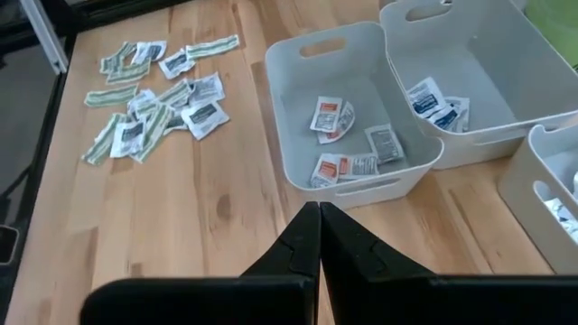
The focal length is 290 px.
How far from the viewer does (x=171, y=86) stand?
0.446 metres

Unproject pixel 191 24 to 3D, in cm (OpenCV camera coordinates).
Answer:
(-18.5, -24.4, 52.0)

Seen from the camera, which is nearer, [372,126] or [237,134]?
[372,126]

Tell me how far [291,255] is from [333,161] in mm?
275

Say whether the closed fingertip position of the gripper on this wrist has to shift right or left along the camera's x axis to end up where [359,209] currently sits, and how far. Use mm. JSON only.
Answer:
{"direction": "right", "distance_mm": 59}

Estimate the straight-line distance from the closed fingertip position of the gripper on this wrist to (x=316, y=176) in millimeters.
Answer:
220

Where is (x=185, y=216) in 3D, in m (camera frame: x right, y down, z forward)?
(-0.125, 0.063, 0.337)

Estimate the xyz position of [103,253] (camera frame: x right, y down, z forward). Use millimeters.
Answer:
(-216, 104, 328)

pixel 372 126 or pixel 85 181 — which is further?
pixel 85 181

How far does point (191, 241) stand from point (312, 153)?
0.168 meters

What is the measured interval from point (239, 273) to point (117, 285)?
28.2 cm

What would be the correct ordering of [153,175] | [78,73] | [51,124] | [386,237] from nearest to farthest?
[386,237]
[153,175]
[51,124]
[78,73]

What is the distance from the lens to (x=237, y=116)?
0.399m

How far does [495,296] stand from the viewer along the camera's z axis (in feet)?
0.116

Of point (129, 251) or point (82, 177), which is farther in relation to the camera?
point (82, 177)

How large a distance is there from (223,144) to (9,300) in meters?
0.284

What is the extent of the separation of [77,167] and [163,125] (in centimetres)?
13.0

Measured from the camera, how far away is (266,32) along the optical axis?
47.7 centimetres

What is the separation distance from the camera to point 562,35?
274 millimetres

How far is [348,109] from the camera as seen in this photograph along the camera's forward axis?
0.368m

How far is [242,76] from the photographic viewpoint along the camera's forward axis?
1.431ft

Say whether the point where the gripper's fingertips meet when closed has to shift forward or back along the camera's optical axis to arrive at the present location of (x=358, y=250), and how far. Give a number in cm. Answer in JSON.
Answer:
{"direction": "back", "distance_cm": 4.1}

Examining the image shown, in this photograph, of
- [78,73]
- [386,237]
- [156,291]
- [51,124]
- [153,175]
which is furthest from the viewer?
[78,73]

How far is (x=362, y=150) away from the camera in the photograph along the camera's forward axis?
1.121 ft

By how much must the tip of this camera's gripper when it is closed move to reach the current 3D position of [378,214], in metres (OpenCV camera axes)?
(0.078, 0.037, 0.197)

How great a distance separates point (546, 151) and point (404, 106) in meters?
0.146

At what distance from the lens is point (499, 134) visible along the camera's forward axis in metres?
0.255
